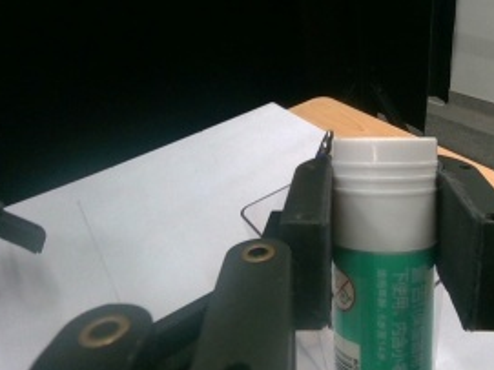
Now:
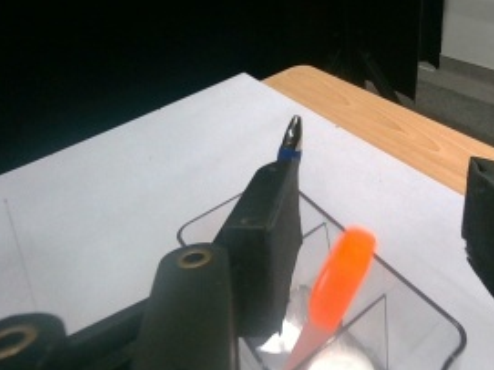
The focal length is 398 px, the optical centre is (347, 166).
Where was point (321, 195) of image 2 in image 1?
hidden
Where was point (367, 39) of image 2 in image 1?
[380, 74]
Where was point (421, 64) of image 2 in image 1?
[431, 99]
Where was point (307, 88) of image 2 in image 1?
[327, 116]
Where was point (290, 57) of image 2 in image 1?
[312, 90]
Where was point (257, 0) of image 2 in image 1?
[281, 39]
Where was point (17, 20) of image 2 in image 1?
[77, 56]
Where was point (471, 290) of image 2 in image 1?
hidden
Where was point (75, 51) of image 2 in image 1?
[121, 83]
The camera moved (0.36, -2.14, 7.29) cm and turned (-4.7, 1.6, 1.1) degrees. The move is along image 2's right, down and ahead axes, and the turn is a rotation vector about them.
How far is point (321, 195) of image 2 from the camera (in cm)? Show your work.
Same point in image 1: hidden, so can't triangulate
Depth ≈ 34.6 cm
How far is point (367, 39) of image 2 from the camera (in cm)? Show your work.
Same point in image 1: (380, 74)
Lens distortion: small
Corrected for the turn = (380, 74) rotated by (4.7, -1.6, -1.1) degrees = (367, 39)
Shift in x = 367 − 367 = 0 px, too small to triangulate
Depth ≈ 137.7 cm
